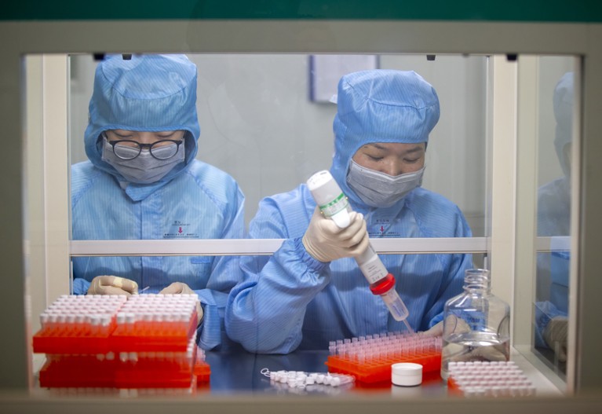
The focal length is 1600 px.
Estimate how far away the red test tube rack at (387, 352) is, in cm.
280.4
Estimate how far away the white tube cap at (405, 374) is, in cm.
269.6
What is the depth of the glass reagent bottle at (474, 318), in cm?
283.8
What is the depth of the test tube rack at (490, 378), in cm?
264.0
